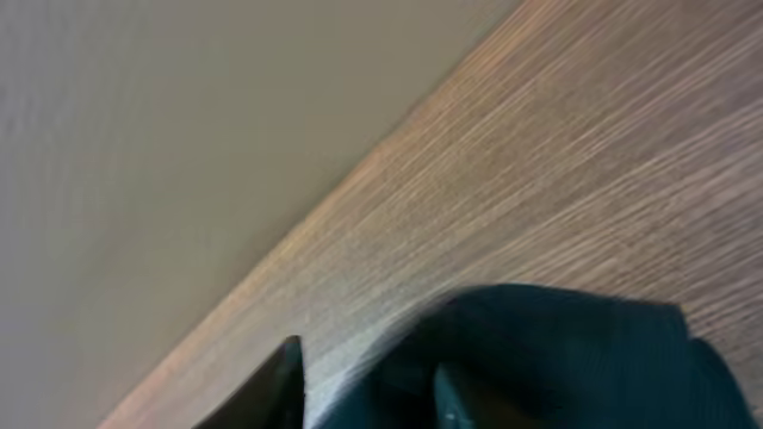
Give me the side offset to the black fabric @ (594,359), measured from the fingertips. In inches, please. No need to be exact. Right: 3in.
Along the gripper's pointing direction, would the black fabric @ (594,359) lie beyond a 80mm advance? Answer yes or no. No.
